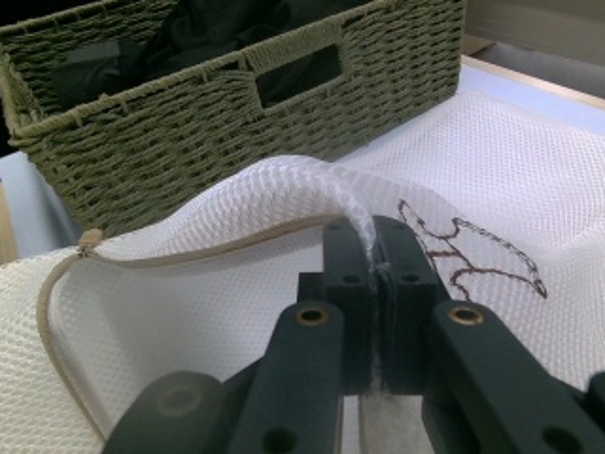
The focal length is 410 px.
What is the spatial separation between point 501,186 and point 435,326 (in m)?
0.284

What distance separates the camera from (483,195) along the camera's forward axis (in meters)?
0.314

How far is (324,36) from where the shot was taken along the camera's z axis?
312mm

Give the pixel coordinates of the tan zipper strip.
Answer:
(210, 248)

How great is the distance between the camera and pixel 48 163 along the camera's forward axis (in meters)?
0.255

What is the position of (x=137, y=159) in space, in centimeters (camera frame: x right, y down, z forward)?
(-11.1, -4.5, 28.3)

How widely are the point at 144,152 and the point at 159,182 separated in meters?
0.025

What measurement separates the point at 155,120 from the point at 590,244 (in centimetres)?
30.2

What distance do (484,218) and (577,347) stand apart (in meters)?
0.109

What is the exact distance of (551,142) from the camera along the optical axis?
34.2 centimetres

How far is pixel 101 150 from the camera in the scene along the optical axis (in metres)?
0.268

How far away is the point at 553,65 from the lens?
1360 mm

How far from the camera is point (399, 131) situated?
0.390 meters

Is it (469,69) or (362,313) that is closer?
(362,313)

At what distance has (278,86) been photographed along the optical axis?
343mm

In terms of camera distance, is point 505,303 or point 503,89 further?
point 503,89

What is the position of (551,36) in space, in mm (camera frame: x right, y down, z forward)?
(849, -650, 1343)

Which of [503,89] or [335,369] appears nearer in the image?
[335,369]
